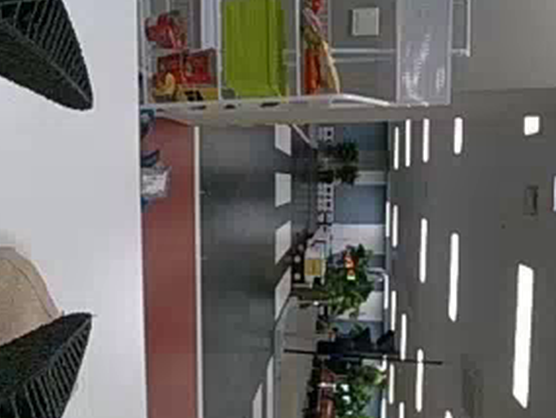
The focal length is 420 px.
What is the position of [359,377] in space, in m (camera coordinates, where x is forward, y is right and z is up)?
(10.830, 2.075, -4.309)

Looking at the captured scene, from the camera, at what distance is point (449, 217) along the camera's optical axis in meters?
6.614

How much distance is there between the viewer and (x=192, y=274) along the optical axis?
119.07 inches

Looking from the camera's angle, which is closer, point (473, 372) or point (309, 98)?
point (309, 98)

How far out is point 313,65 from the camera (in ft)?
4.674

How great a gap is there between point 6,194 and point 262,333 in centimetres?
563.8

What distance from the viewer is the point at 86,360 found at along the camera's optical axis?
43.4cm

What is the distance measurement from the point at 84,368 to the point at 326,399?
10565 millimetres

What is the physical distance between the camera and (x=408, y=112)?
8.044ft

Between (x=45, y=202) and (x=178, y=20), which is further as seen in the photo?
(x=178, y=20)

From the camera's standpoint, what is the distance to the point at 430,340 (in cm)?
768.6

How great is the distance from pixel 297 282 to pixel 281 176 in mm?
2555

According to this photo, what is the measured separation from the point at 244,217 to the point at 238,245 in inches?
15.26

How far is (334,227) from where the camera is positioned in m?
10.482

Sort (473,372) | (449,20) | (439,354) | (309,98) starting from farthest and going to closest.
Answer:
(439,354), (473,372), (449,20), (309,98)

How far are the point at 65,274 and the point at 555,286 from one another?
12.657 feet

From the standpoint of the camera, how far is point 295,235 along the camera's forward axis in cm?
909.3

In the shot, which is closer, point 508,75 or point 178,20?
point 178,20

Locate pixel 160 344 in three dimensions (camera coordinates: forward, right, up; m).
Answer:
(2.506, -0.708, -0.818)

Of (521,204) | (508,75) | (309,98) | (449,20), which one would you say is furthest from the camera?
(521,204)

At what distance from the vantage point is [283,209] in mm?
7527

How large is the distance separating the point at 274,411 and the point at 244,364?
209.6 cm

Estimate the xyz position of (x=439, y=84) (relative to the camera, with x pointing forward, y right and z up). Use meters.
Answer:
(1.596, 0.599, 0.461)
